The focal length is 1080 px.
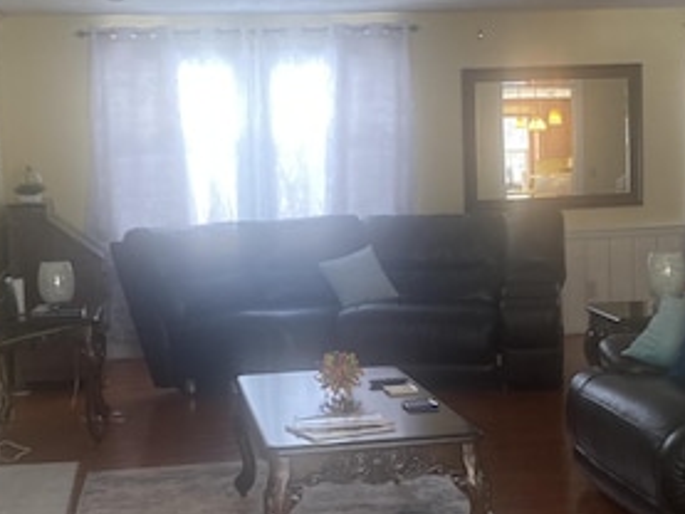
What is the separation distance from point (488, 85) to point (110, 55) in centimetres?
256

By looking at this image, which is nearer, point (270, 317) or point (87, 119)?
point (270, 317)

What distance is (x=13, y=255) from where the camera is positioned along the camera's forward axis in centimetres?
645

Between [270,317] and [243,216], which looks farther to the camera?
[243,216]

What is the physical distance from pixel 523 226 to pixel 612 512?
9.14 feet

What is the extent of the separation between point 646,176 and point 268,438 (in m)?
5.16

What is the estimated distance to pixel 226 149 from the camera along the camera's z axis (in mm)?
7208

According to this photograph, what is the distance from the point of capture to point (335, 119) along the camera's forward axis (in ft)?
23.9

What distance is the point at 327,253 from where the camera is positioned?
6.65 m

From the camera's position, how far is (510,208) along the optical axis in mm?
7118

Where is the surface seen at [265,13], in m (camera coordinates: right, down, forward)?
(-0.50, -1.59, 7.10)

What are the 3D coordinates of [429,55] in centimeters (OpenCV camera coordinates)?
(60, -138, 745)

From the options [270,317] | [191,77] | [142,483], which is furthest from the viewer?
[191,77]

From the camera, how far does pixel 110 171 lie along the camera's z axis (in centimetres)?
712

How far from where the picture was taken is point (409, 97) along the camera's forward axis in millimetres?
7332

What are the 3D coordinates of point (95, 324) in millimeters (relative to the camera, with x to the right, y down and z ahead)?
(-1219, 337, 5323)

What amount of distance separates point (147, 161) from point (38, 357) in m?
1.68

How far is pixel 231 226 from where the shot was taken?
6.68 metres

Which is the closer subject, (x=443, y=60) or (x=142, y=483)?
(x=142, y=483)

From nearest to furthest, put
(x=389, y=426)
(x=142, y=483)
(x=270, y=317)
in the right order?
(x=389, y=426) → (x=142, y=483) → (x=270, y=317)

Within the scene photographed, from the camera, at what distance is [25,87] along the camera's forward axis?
7.14m

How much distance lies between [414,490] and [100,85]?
3.99 meters

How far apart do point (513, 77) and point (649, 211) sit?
137 cm
